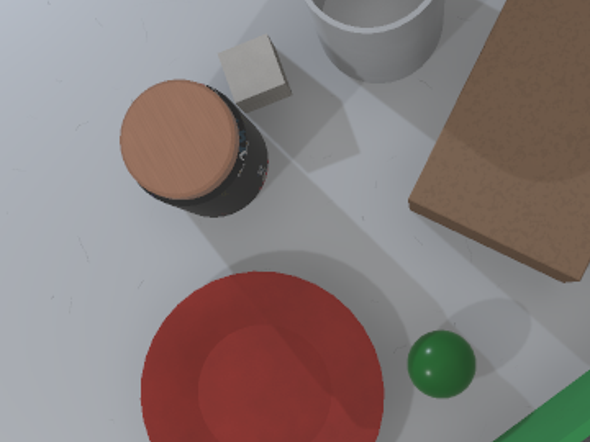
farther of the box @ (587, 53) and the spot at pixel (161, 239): the spot at pixel (161, 239)
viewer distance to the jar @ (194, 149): 515 mm
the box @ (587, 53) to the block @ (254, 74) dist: 199 mm
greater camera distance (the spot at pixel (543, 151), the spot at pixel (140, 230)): the spot at pixel (140, 230)
